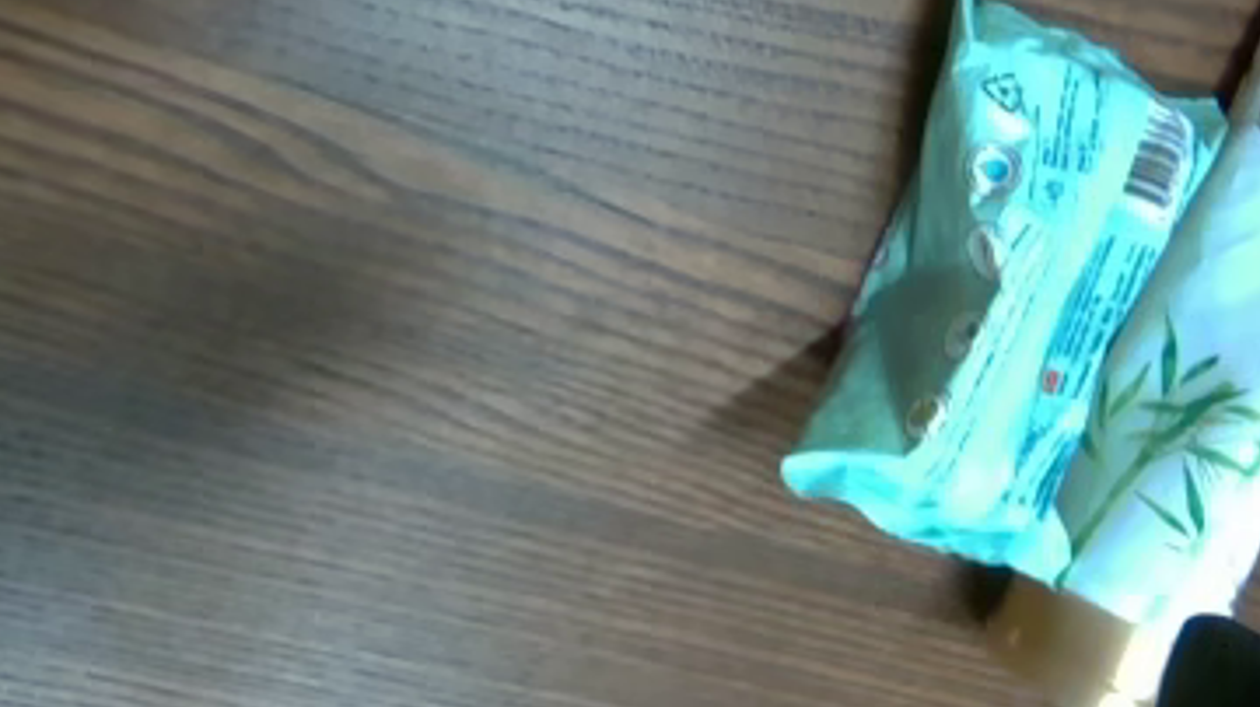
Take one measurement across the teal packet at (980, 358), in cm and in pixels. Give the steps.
Actual size ≈ 12.0 cm
Opposite edges: (913, 542), (1096, 46)
Apparent size = √((1096 − 913)² + (542 − 46)²) = 529 px
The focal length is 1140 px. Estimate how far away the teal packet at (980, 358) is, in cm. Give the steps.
Distance from the camera = focal length × actual size / apparent size = 1140 × 12.0 / 529 = 25.9 cm
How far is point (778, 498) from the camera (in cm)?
28.2
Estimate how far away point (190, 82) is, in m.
0.23
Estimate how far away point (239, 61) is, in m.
0.23
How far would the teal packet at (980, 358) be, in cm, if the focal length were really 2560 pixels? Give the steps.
Distance from the camera = focal length × actual size / apparent size = 2560 × 12.0 / 529 = 58.1 cm
